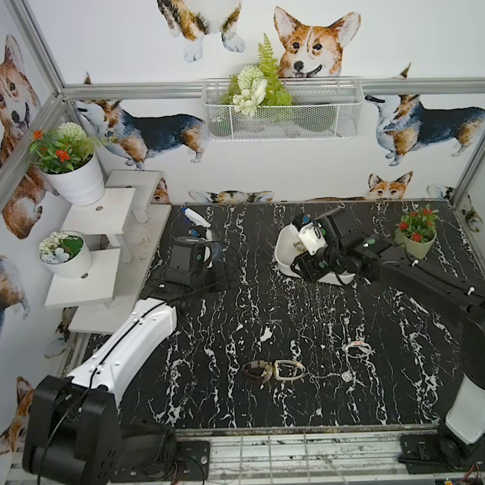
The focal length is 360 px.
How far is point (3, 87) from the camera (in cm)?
75.4
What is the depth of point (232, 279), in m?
1.001
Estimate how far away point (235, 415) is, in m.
0.818
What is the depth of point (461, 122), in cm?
106.1
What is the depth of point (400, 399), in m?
0.835
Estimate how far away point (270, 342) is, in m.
0.926
